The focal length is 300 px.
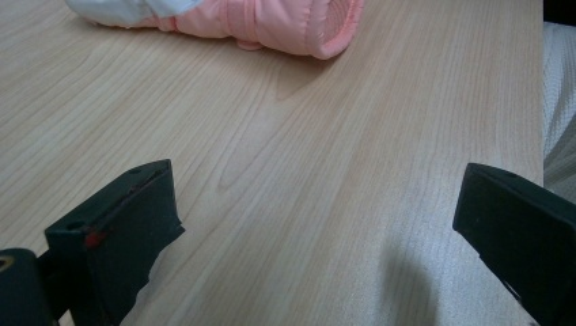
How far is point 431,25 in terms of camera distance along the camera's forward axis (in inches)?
7.68

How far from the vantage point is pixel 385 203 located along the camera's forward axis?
124 millimetres

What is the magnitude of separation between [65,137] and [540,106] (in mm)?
245

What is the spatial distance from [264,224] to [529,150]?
12.7 centimetres

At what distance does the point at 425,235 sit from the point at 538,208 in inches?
2.22

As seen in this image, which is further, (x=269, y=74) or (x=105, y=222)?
(x=269, y=74)

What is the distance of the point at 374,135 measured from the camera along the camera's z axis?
14.5cm

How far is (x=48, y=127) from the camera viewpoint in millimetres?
154

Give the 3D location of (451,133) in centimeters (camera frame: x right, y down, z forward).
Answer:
(8.0, -1.4, 14.3)

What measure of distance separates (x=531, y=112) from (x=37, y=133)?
0.838 ft

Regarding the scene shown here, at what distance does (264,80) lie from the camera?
169 millimetres

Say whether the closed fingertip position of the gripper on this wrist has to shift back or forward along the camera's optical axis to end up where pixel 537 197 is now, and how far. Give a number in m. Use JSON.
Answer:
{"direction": "back", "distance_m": 0.048}

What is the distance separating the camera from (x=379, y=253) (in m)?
0.11

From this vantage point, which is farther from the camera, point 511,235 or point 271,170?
point 271,170

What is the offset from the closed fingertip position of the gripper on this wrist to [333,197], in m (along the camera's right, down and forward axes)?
(0.010, 0.007, 0.013)

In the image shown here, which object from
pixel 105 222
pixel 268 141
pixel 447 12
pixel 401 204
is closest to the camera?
pixel 105 222

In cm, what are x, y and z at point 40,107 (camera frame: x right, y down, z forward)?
(-13.8, -3.1, 16.3)

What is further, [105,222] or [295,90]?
[295,90]

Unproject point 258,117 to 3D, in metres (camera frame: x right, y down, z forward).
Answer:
(-0.015, -0.024, 0.154)

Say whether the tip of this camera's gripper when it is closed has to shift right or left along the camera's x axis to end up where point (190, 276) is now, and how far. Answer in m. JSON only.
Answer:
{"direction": "left", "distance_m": 0.046}

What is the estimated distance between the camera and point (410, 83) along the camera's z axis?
0.16 metres

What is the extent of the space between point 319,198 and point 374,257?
1.24 inches

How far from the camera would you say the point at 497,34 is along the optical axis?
187mm

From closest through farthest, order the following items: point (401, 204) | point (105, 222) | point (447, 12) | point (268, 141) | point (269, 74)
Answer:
1. point (105, 222)
2. point (401, 204)
3. point (268, 141)
4. point (269, 74)
5. point (447, 12)

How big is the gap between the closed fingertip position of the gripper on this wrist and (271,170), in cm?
2.8

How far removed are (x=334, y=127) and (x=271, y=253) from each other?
0.230ft

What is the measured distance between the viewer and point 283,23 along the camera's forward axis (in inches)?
5.96
